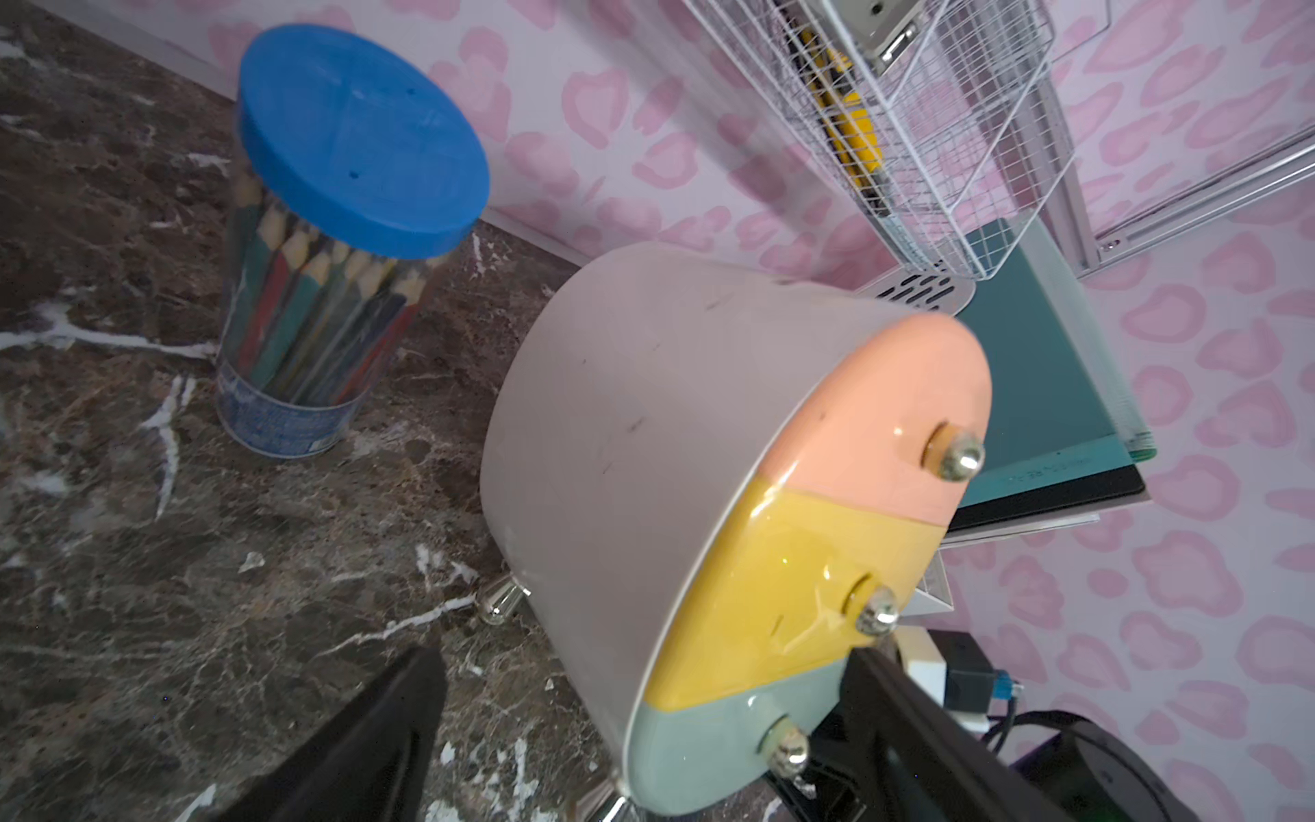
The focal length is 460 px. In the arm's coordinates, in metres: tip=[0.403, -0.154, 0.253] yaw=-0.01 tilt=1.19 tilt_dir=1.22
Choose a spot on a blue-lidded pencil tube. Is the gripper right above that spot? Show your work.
Blue-lidded pencil tube: pixel (358, 166)
Where the gripper would land: (357, 716)
Error right in the picture ≈ -0.085 m
Error up in the picture ≈ 0.117 m
Picture right, in the arm's axes = (cos(yaw), sin(yaw)) = (cos(-0.01), sin(-0.01)) = (1.000, -0.010)
Picture up, in the arm's axes = (-sin(yaw), cos(yaw)) = (0.010, 1.000)
Move = error right · picture right + error up · picture up = -0.085 · (1.000, -0.010) + 0.117 · (0.010, 1.000) = (-0.084, 0.118) m
Target = tip + move = (0.403, -0.154) + (-0.084, 0.118) = (0.319, -0.036) m
Length of the move = √((-0.084)² + 0.118²) = 0.145 m
Lined up (within 0.02 m)? 0.145 ≥ 0.02, so no
